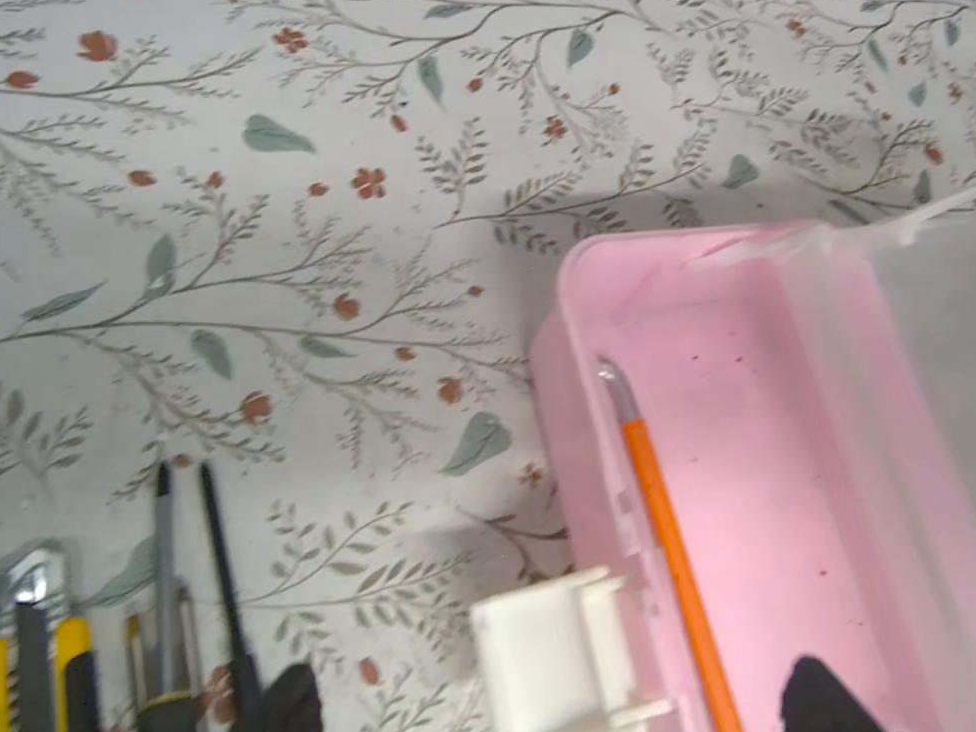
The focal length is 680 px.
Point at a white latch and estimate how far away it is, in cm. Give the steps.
Position in the image: (556, 680)
Edges: (486, 686), (629, 650)
Apparent span = √((629 − 486)² + (686 − 650)²) = 147 px
Real span ≈ 4.8 cm
Depth = focal length × real span / apparent span = 680 × 4.8 / 147 = 22.2 cm
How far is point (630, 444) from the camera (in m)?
0.302
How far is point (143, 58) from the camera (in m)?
0.301
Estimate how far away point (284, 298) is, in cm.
28.4
